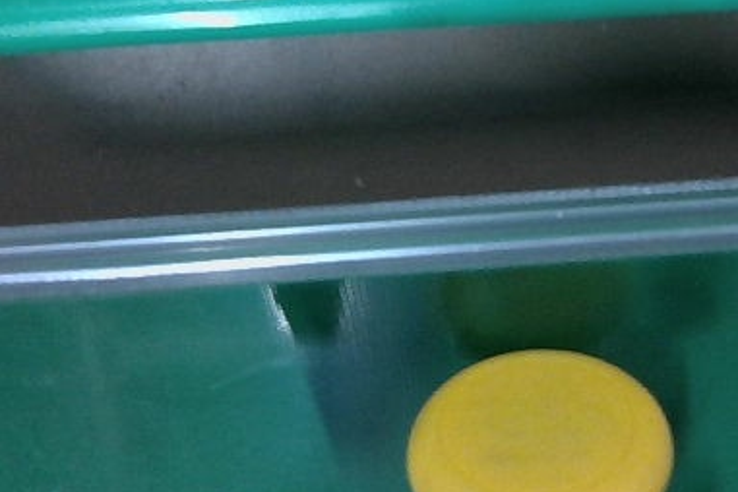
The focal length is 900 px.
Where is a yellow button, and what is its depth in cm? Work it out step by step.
Pixel: (543, 448)
Edges: (409, 452), (673, 452)
Apparent span = 673 - 409 = 264 px
True span ≈ 4.0 cm
Distance = focal length × true span / apparent span = 900 × 4.0 / 264 = 13.6 cm
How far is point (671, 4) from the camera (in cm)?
16.6
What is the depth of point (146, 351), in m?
0.15
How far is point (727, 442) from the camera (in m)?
0.16
